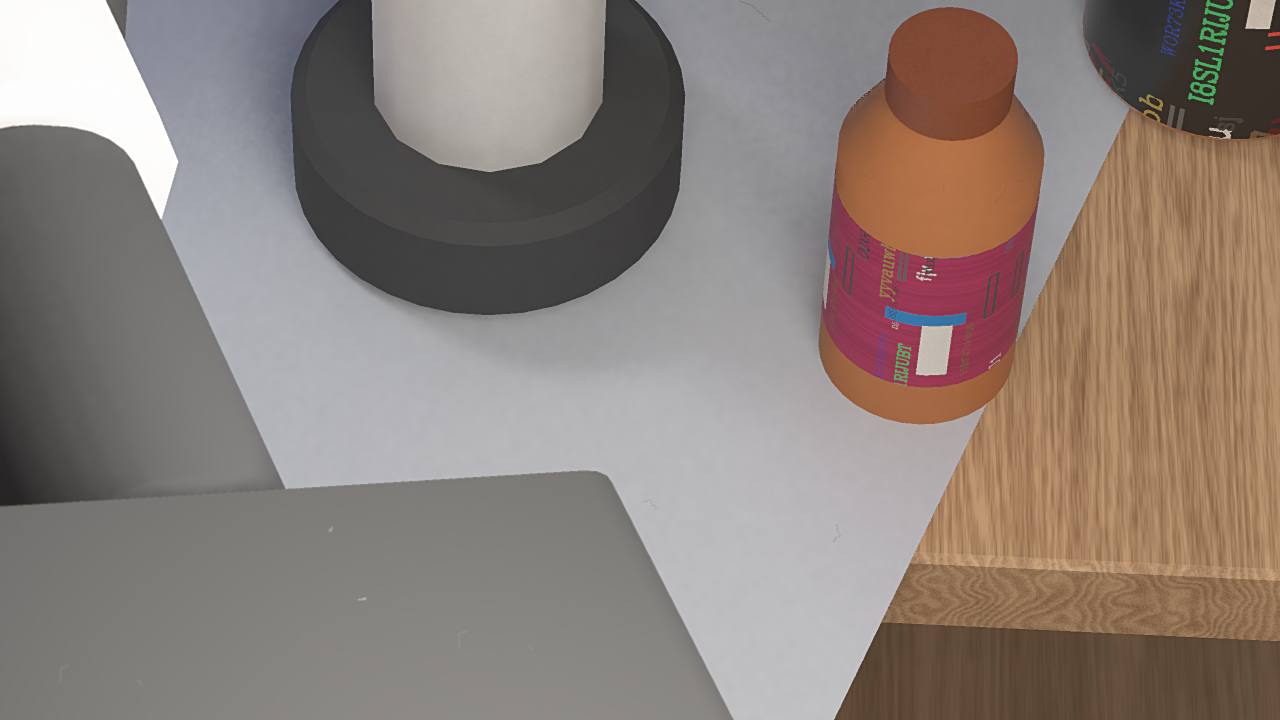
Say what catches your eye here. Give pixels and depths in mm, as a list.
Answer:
- bottle [931,224]: 1028 mm

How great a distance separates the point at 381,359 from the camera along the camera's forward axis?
109.6 centimetres

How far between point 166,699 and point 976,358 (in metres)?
0.524

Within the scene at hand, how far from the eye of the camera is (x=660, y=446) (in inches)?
42.58

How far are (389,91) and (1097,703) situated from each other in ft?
3.219

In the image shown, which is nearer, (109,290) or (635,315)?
(109,290)

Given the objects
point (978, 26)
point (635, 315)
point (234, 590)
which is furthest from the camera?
point (635, 315)

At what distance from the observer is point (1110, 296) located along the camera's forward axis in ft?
3.661

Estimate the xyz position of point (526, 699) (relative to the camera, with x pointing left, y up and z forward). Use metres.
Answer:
(0.015, -0.046, 0.597)

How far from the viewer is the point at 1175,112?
113.9 cm

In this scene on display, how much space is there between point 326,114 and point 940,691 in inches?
37.56

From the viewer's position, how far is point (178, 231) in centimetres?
111.9

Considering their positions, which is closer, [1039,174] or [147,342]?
[147,342]

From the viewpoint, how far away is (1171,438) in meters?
1.088

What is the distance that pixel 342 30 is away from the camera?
1.116 meters

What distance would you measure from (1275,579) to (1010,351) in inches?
3.39

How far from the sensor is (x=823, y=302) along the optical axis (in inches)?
42.78

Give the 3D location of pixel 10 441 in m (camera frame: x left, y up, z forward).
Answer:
(0.086, -0.011, 0.604)
